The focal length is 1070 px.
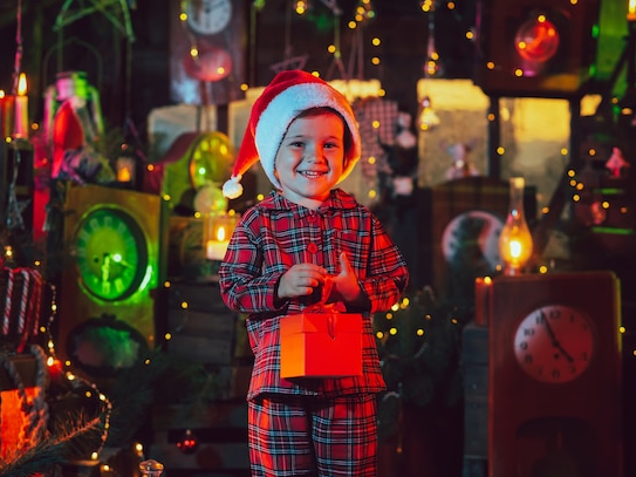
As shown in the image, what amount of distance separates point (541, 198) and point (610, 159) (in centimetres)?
102

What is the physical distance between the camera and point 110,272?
190 inches

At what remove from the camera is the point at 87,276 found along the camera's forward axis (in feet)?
15.4

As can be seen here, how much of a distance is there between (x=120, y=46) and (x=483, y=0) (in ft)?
7.44

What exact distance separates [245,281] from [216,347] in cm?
212

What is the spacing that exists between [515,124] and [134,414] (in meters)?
3.37

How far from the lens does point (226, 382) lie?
15.8 feet

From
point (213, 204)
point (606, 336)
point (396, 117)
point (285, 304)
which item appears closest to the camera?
point (285, 304)

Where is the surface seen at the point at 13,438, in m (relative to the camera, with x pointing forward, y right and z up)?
(3.59, -1.02, -0.67)

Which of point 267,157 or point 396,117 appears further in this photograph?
point 396,117

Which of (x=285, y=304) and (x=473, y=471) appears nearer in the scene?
(x=285, y=304)

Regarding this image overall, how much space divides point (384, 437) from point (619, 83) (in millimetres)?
2674

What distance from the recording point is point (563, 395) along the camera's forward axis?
4.19 metres

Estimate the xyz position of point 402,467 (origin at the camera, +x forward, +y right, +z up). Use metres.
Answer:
(4.84, 0.38, -1.03)

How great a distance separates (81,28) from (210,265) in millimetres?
2345

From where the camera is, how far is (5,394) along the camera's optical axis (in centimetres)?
355

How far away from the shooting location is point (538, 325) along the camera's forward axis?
421 cm

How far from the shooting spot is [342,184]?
21.9 feet

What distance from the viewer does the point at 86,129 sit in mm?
5282

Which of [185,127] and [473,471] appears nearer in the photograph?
[473,471]

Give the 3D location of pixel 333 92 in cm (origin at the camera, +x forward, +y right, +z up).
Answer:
(298, 4, 41)

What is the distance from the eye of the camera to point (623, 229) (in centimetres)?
558

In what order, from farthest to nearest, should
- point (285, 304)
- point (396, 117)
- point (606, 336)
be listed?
point (396, 117) > point (606, 336) > point (285, 304)
